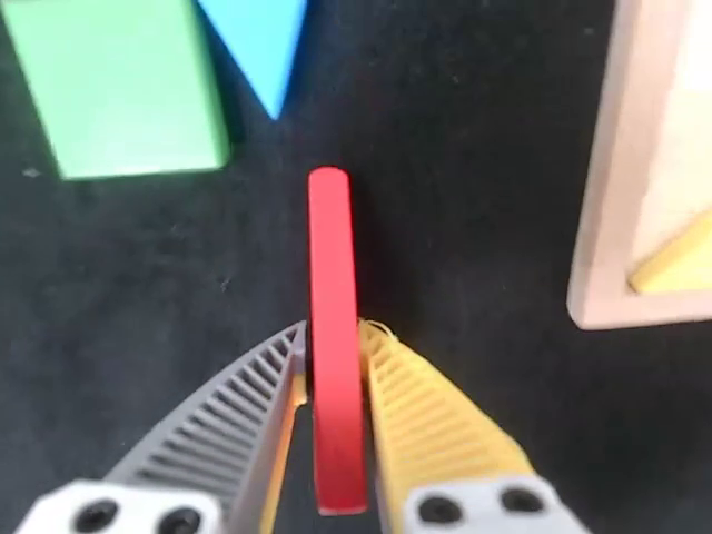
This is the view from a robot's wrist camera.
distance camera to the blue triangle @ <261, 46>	9.6 cm
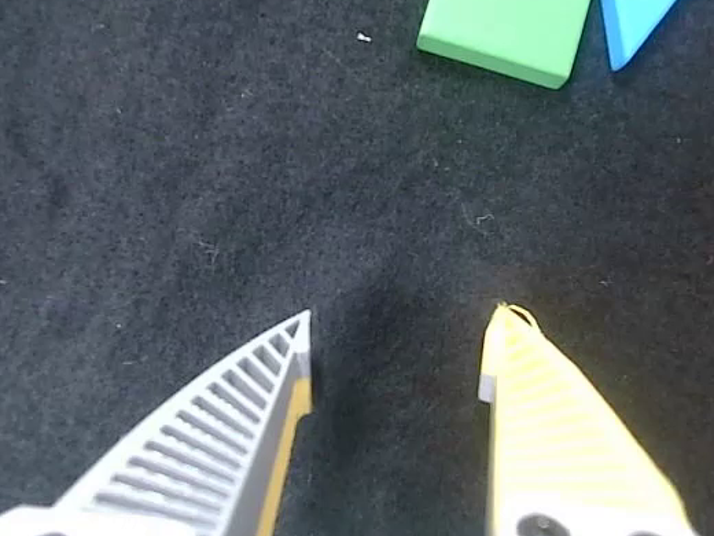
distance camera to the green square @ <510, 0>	14.7 cm
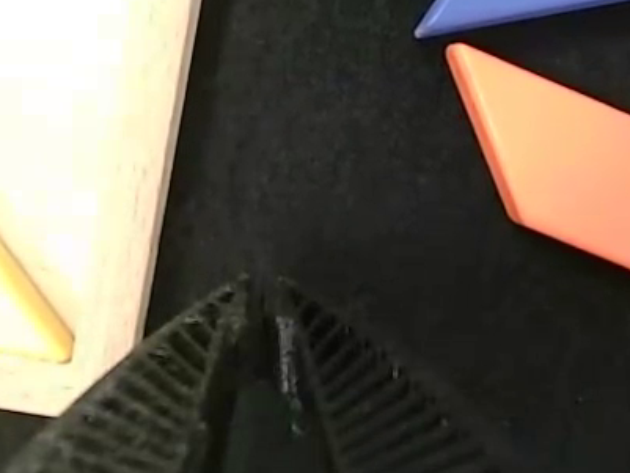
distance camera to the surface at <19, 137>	13.5 cm
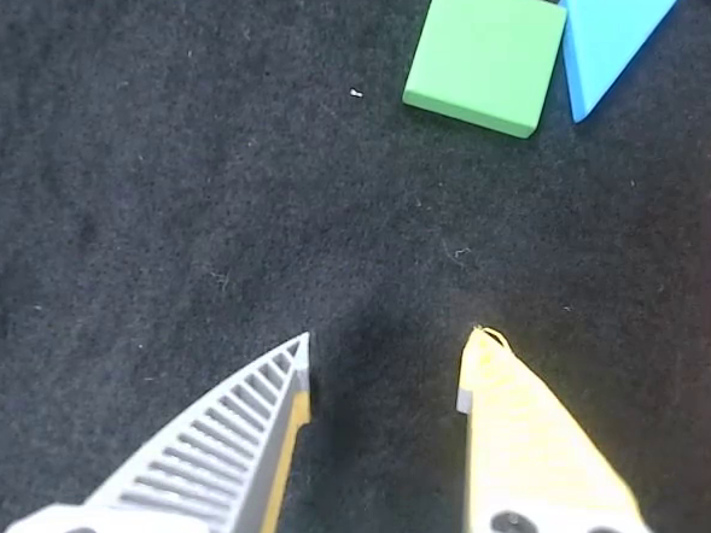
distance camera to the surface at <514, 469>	8.2 cm
